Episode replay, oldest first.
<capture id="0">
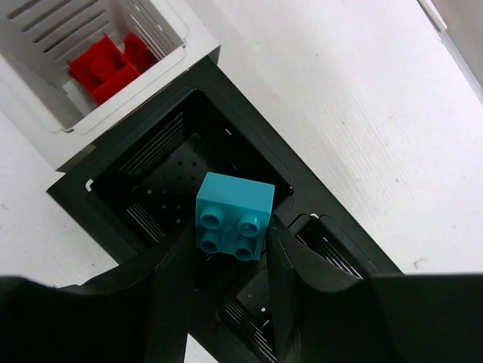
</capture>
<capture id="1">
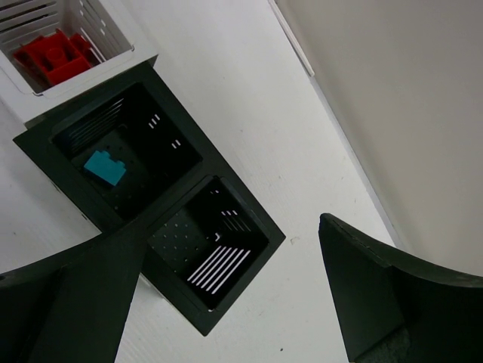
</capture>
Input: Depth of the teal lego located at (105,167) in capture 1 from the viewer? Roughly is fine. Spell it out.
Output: twenty-seven centimetres
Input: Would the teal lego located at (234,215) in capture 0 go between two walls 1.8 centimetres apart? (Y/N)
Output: N
